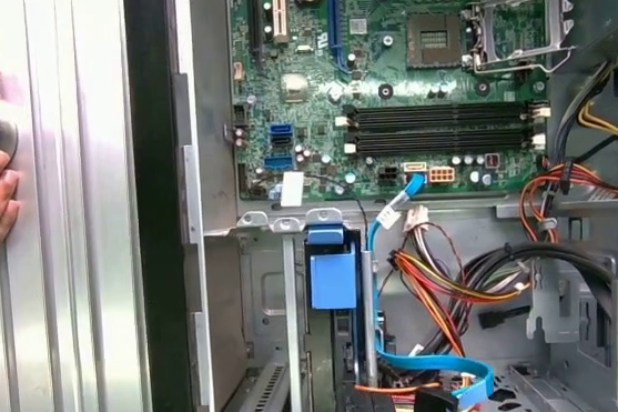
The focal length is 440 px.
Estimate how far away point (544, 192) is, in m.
0.337
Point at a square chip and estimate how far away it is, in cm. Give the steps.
Pixel: (433, 33)
Endpoints: (407, 41), (461, 41)
Size in the image = 461 - 407 = 54 px
Physical size: about 4.1 cm
Distance from the camera = focal length * physical size / size in the image = 440 * 4.1 / 54 = 33.4 cm
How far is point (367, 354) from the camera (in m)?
0.224
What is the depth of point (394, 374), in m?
0.305
